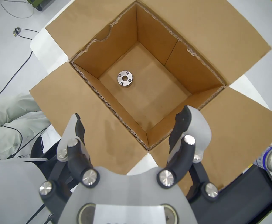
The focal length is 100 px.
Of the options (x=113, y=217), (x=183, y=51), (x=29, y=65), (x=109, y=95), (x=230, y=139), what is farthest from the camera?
(x=29, y=65)

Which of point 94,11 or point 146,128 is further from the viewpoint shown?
point 146,128

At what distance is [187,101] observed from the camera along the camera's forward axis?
0.34 meters

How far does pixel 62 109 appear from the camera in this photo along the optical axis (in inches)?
9.02

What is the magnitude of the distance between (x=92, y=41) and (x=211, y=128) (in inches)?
13.40

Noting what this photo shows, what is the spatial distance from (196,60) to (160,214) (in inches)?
11.20

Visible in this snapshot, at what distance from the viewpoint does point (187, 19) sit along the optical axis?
0.21 meters

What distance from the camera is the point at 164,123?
312mm

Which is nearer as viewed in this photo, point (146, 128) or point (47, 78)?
point (47, 78)

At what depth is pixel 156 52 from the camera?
34.6 centimetres

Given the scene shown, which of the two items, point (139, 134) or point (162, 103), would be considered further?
point (162, 103)

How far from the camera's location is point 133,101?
386mm

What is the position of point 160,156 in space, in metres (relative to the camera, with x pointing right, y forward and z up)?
(0.064, 0.220, -0.107)

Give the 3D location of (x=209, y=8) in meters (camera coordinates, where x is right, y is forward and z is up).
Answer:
(0.176, 0.193, 0.226)

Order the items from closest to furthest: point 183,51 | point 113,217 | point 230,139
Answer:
point 113,217, point 230,139, point 183,51

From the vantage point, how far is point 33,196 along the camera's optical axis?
25.6 centimetres

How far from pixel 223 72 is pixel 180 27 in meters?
0.14

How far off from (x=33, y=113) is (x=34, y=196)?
1.955ft

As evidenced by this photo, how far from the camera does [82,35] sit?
0.25 metres

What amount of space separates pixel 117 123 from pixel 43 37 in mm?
559

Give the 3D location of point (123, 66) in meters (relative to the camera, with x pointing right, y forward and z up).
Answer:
(-0.030, 0.390, 0.165)

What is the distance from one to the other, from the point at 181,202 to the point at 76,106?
24.6cm

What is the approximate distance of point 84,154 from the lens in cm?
7.9
